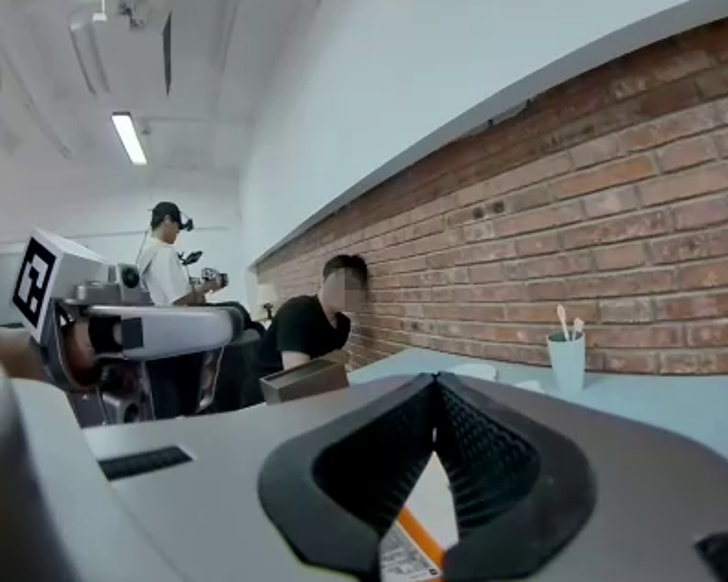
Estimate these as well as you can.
**Check which of the point at (336,399) and the point at (624,149) is farther from the camera. Tell me briefly.**
The point at (624,149) is deeper.

**For the log: distance between the point at (253,169) and the point at (233,111)? Tell me briefly.**
Roughly 0.802 m in a straight line.

**what depth is the point at (431,213) at
Tell me briefly.**
0.884 m from the camera.

**How far back from the lens is the point at (433,393)? Tell me briefly.**
0.106 m, roughly.

**Where along the depth axis is the point at (233,111), counting from the camera? Tell me briefly.**
2.936 m, roughly.

**Tell me if the point at (253,169) is nearer to the camera than 6 m. Return a boolean.**
True

**Estimate the camera's range to the point at (257,153). Tell me briefly.**
It's about 2.886 m away.

**Estimate how far the point at (433,393) lies from the point at (257,153) in the physical scene. Tell me briefly.**
3.408 m

